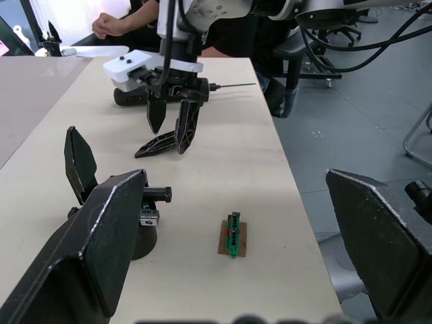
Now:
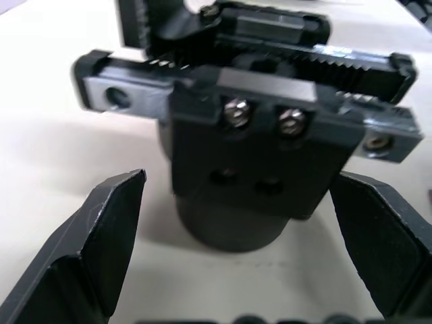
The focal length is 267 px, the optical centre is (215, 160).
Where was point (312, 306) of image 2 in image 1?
[153, 278]
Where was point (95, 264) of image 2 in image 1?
on the gripper
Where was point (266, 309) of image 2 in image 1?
[138, 282]
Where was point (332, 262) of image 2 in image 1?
[164, 262]
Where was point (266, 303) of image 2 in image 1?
[138, 280]
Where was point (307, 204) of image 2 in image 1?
[140, 245]
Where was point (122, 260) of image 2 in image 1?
on the gripper
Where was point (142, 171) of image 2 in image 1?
on the gripper
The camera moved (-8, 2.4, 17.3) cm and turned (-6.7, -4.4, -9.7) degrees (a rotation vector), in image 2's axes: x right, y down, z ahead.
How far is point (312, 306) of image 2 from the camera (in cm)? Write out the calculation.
Same point in image 1: (153, 278)
Lens distortion: small
Without the rotation = (153, 278) rotated by (6.7, 4.4, 9.7) degrees = (161, 231)
Parallax in x = 161 - 312 = -151 px
Pixels from centre = 161 - 215 = -54 px
Depth = (focal length · move right - pixels from centre · move ahead) / parallax = (267 · (-8) - (-54) · 17.3) / (-151) = (-2136 - (-934.2)) / (-151) = -1201.8 / (-151) = 8.0 cm
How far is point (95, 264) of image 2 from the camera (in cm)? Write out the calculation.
Same point in image 1: it moves with the camera, so can't triangulate
Estimated depth ≈ 6.0 cm
